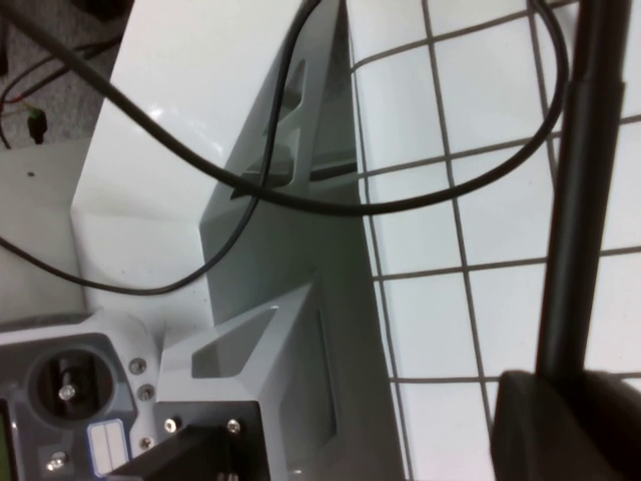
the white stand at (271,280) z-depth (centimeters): 52.7
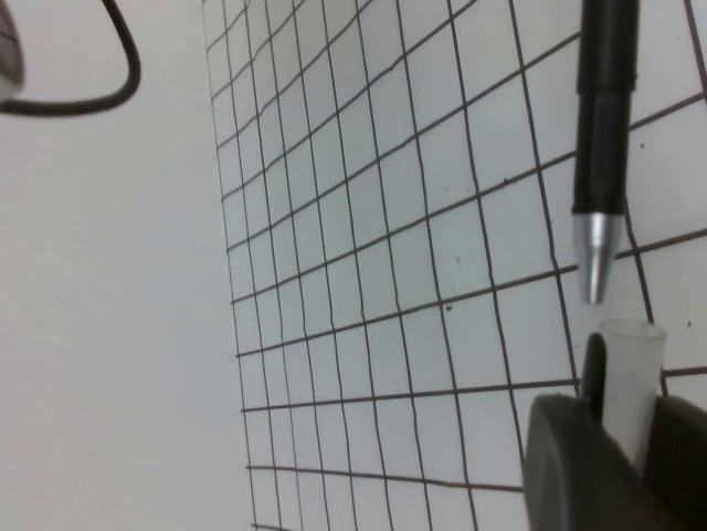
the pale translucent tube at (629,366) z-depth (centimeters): 11.1
